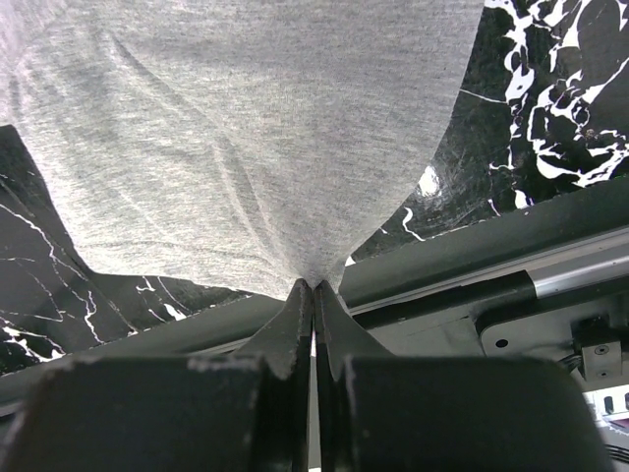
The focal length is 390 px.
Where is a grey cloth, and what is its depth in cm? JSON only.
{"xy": [219, 143], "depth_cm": 16.1}
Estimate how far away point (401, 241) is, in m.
0.18
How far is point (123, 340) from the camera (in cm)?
23.8
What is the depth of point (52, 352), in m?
0.25
